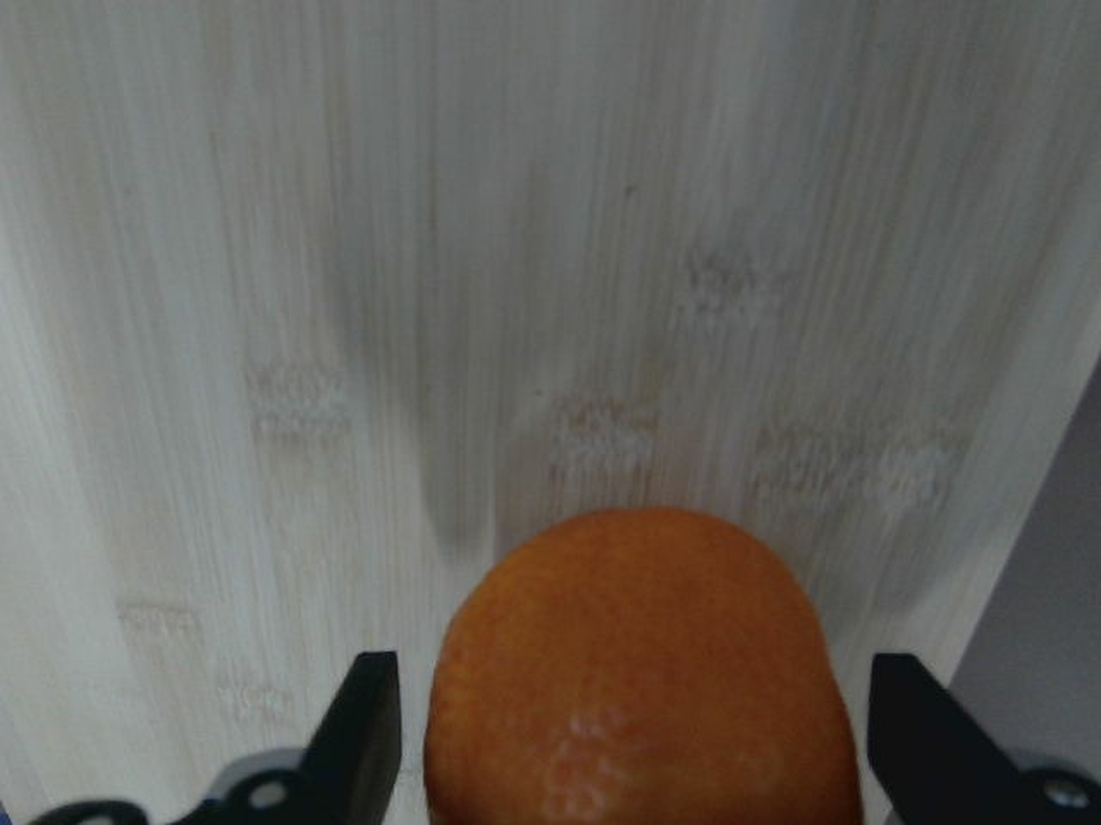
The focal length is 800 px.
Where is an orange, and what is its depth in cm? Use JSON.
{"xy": [632, 671], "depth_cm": 11.6}
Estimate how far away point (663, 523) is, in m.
0.144
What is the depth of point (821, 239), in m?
0.126
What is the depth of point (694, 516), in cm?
15.1
